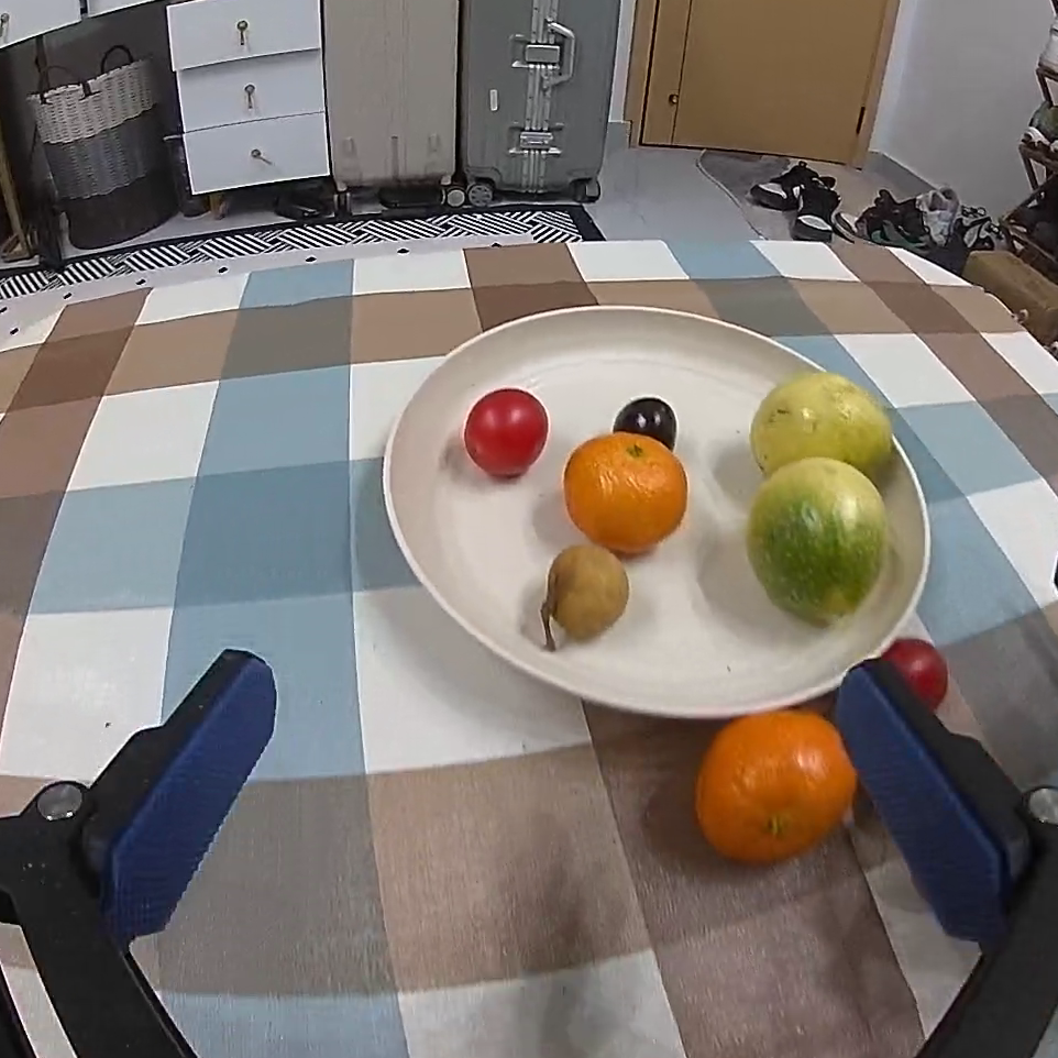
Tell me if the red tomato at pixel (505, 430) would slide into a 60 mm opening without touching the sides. Yes
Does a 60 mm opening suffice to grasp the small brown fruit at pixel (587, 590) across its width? Yes
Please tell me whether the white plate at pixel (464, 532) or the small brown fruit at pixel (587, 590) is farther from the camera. The white plate
